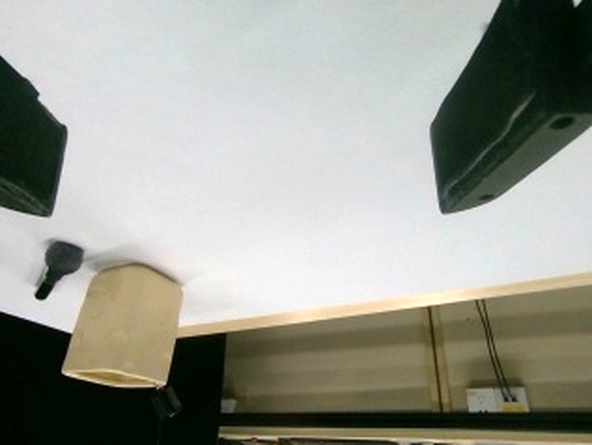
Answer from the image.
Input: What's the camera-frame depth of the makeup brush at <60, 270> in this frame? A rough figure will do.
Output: I'd say 39 cm.
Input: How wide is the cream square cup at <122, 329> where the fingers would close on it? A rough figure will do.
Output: I'd put it at 10 cm.
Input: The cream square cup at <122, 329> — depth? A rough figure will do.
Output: I'd estimate 38 cm.
